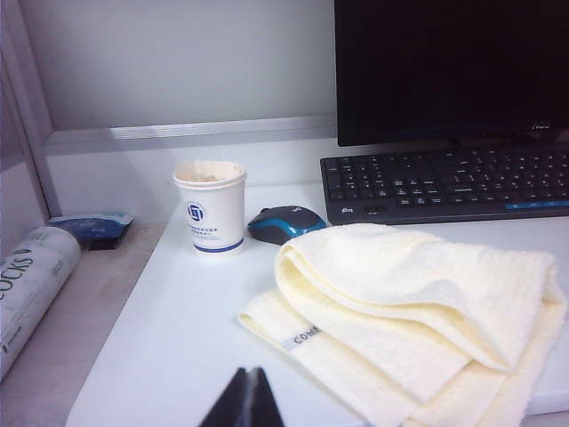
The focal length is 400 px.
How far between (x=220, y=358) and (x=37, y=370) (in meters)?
0.194

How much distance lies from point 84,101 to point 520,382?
0.638m

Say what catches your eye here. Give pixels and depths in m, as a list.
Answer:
- blue mouse (284, 223): 0.447 m
- paper cup (212, 206): 0.397 m
- black keyboard (450, 181): 0.532 m
- tabletop (168, 338): 0.325 m
- cloth (417, 321): 0.287 m

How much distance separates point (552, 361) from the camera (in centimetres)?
28.4

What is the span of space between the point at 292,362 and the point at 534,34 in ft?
1.603

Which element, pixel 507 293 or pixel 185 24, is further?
pixel 185 24

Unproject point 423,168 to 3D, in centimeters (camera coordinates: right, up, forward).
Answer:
(18.1, 6.3, 55.7)

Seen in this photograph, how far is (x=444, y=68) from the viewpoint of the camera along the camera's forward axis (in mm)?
515

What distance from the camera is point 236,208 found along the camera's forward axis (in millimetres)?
413

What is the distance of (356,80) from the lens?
52.0 centimetres

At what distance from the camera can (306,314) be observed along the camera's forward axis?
30.8 cm

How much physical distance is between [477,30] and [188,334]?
0.477 metres

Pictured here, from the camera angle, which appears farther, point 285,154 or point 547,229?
point 285,154

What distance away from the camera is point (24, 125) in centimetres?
58.5

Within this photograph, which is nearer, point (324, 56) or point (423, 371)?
point (423, 371)

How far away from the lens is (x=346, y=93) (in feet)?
1.729

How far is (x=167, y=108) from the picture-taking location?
2.021 ft

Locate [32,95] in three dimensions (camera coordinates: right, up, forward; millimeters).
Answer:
(-371, 170, 579)
